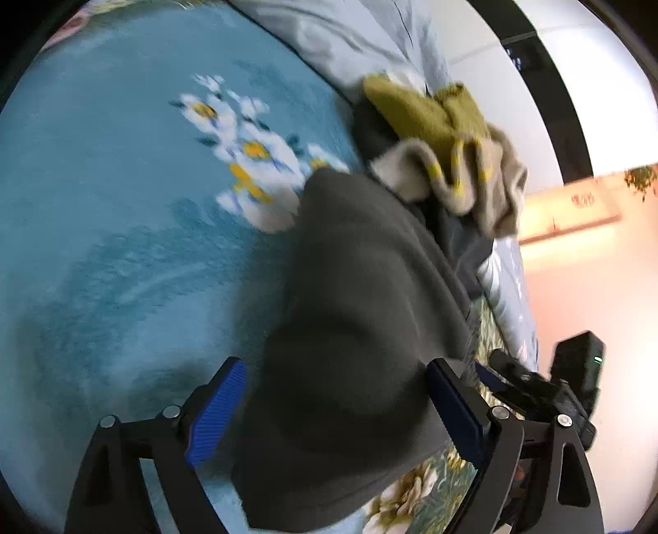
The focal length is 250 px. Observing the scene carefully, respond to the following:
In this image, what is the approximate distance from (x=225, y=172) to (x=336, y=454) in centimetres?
20.4

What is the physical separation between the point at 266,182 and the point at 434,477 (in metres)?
0.45

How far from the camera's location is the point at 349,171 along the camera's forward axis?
0.904ft

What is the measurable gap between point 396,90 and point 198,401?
15.57 inches

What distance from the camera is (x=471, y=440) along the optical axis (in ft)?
0.22

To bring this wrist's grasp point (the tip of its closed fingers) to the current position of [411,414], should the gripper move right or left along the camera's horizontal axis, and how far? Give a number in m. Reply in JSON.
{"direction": "right", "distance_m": 0.038}

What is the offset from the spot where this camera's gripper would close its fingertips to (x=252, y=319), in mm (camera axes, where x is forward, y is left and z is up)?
(37, 55, 15)

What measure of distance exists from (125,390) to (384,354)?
14.6 cm

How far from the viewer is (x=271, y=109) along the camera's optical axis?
0.705 feet

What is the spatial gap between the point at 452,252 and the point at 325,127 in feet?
0.79

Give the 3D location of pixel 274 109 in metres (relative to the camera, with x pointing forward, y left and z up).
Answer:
(0.218, 0.063, 0.196)

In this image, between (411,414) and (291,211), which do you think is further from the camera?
(291,211)

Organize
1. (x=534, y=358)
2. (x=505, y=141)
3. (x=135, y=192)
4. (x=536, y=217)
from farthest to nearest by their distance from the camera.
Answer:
(x=536, y=217) → (x=534, y=358) → (x=505, y=141) → (x=135, y=192)

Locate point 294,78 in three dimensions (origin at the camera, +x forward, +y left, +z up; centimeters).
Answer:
(24.8, 5.0, 28.4)

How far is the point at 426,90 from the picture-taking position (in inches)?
14.27

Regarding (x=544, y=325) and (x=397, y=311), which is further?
(x=544, y=325)

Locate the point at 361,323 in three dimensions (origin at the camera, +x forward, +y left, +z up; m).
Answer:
(0.119, -0.014, -0.016)

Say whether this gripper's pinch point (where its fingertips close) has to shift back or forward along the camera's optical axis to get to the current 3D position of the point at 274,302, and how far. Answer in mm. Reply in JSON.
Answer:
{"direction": "forward", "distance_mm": 52}

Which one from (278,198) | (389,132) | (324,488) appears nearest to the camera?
(324,488)

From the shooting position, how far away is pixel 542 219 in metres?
1.73

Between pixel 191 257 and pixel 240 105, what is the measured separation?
0.17 metres

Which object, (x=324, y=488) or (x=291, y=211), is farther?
(x=291, y=211)

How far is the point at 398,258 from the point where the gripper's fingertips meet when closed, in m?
0.07

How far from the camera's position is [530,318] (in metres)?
0.81

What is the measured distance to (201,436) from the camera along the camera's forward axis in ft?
0.22

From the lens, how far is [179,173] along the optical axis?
0.479 ft

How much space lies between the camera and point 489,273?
48.6 cm
